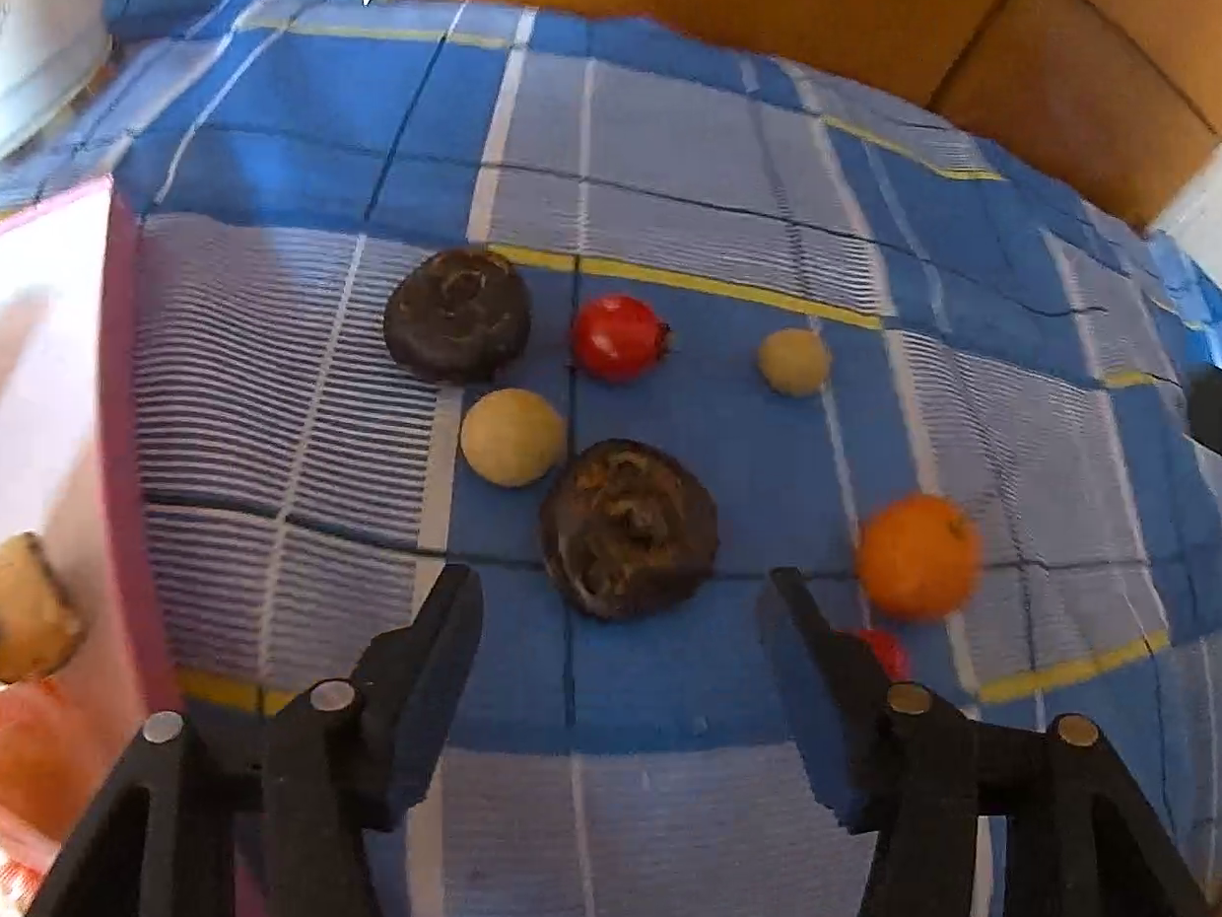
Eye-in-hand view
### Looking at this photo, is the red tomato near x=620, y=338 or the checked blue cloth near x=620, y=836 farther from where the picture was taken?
red tomato

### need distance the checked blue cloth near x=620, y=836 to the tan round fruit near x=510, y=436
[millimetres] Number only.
109

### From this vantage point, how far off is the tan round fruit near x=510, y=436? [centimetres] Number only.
15.6

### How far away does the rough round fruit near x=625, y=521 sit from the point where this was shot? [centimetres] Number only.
14.8

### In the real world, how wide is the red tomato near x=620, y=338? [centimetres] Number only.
2.8

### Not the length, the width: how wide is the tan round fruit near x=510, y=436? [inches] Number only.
1.0

